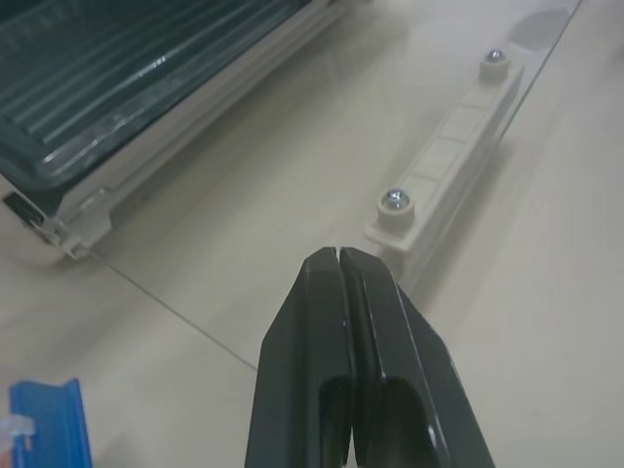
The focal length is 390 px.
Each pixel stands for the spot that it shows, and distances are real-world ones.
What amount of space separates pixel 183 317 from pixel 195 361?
2.3 centimetres

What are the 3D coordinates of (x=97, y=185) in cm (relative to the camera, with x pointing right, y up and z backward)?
(-10.3, 2.4, -18.2)

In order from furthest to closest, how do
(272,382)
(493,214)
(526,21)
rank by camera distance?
1. (526,21)
2. (493,214)
3. (272,382)

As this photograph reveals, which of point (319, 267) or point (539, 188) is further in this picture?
point (539, 188)

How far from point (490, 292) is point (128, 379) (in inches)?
6.01

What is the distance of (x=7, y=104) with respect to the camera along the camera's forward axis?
0.21m

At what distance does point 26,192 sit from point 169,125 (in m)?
0.07

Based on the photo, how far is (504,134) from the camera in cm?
20.7

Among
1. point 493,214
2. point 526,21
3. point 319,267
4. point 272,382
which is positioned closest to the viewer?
point 272,382

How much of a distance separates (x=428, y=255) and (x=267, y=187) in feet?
0.32

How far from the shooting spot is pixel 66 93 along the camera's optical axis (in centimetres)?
22.1

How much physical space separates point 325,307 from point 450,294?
0.346ft

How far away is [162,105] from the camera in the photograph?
20.6 cm

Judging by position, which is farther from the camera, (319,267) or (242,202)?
(242,202)

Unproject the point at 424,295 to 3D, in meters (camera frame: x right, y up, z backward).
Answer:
(0.047, -0.025, -0.161)

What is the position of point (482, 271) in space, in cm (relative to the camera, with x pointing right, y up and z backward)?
(7.2, -1.5, -16.3)

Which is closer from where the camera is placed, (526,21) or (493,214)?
(493,214)

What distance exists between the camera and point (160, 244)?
0.653ft

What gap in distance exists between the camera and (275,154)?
22.6 centimetres

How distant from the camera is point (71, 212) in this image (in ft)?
0.58

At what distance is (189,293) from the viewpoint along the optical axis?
0.588ft

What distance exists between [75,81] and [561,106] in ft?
0.93

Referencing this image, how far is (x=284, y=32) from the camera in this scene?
0.25 metres
